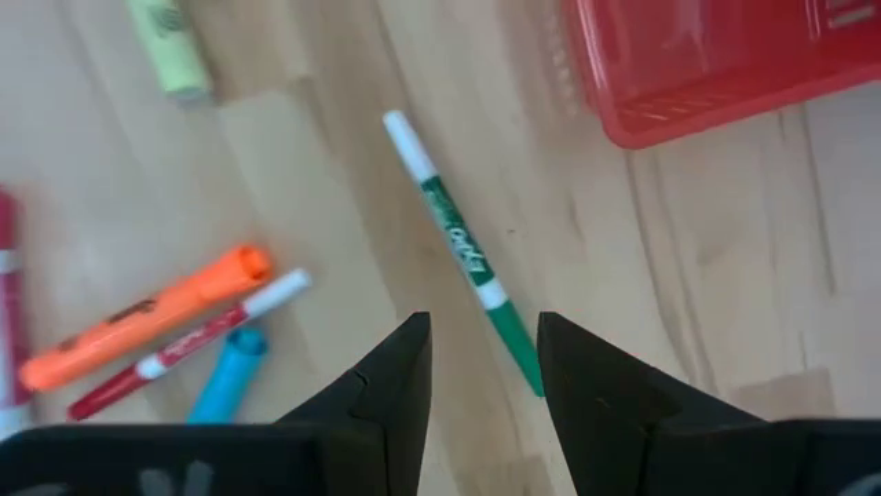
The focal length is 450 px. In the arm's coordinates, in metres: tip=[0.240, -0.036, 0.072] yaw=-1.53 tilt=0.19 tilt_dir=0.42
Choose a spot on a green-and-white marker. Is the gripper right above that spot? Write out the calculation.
Green-and-white marker: pixel (503, 316)
Spot straight below the gripper: (481, 262)
Gap right in the picture ≈ 0.009 m
Gap up in the picture ≈ -0.022 m
Picture right, in the arm's axes = (cos(yaw), sin(yaw)) = (cos(-1.53), sin(-1.53)) = (0.041, -0.999)
Picture up, in the arm's axes = (-sin(yaw), cos(yaw)) = (0.999, 0.041)
Move = gap right × picture right + gap up × picture up = 0.009 × (0.041, -0.999) + (-0.022) × (0.999, 0.041) = (-0.022, -0.010) m
Goal = tip + move = (0.240, -0.036) + (-0.022, -0.010) = (0.218, -0.046) m
Distance to move = √((-0.022)² + (-0.010)²) = 0.024 m
Lined up (within 0.02 m)? 0.024 ≥ 0.02, so no
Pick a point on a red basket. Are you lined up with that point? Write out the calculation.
Red basket: pixel (693, 64)
Spot straight below the gripper: (481, 262)
Gap right in the picture ≈ 0.081 m
Gap up in the picture ≈ 0.079 m
Picture right, in the arm's axes = (cos(yaw), sin(yaw)) = (cos(-1.53), sin(-1.53)) = (0.041, -0.999)
Picture up, in the arm's axes = (-sin(yaw), cos(yaw)) = (0.999, 0.041)
Move = gap right × picture right + gap up × picture up = 0.081 × (0.041, -0.999) + 0.079 × (0.999, 0.041) = (0.082, -0.078) m
Goal = tip + move = (0.240, -0.036) + (0.082, -0.078) = (0.322, -0.114) m
Distance to move = √(0.082² + (-0.078)²) = 0.113 m
Lined up (within 0.02 m)? 0.113 ≥ 0.02, so no
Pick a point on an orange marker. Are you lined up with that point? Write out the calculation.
Orange marker: pixel (240, 270)
Spot straight below the gripper: (481, 262)
Gap right in the picture ≈ -0.100 m
Gap up in the picture ≈ -0.004 m
Picture right, in the arm's axes = (cos(yaw), sin(yaw)) = (cos(-1.53), sin(-1.53)) = (0.041, -0.999)
Picture up, in the arm's axes = (-sin(yaw), cos(yaw)) = (0.999, 0.041)
Move = gap right × picture right + gap up × picture up = -0.100 × (0.041, -0.999) + (-0.004) × (0.999, 0.041) = (-0.008, 0.100) m
Goal = tip + move = (0.240, -0.036) + (-0.008, 0.100) = (0.232, 0.064) m
Distance to move = √((-0.008)² + 0.100²) = 0.100 m
Lined up (within 0.02 m)? 0.100 ≥ 0.02, so no
